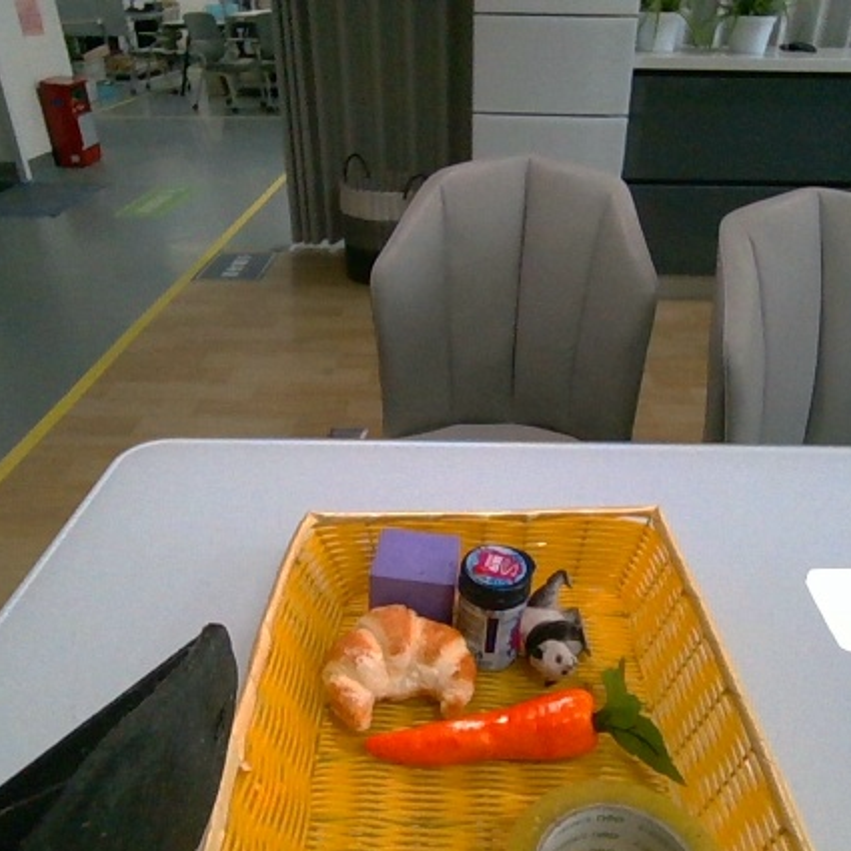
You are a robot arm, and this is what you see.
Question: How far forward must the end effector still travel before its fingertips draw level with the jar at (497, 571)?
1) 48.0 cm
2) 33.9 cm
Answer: 2

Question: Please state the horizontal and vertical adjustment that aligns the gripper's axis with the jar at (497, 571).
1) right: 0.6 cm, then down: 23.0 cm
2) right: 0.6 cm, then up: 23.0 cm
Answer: 1

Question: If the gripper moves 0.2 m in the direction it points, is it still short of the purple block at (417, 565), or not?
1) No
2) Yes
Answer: 2

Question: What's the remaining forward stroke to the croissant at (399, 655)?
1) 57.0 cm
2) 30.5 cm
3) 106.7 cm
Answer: 2

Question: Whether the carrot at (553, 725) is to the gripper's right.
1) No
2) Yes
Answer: 2

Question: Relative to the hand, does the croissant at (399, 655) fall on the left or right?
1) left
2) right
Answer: 1

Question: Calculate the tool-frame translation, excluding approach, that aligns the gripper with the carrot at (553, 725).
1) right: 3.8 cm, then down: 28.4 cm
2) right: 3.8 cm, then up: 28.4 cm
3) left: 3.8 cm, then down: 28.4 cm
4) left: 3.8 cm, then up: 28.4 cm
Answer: 1

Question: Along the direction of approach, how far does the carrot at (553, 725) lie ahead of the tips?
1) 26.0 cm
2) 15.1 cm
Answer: 1

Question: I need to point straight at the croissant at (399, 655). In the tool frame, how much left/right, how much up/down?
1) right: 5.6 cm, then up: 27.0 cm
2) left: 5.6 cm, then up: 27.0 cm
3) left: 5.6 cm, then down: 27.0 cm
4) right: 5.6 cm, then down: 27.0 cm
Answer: 3

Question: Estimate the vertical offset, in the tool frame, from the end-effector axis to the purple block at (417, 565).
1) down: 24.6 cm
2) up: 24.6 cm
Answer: 1

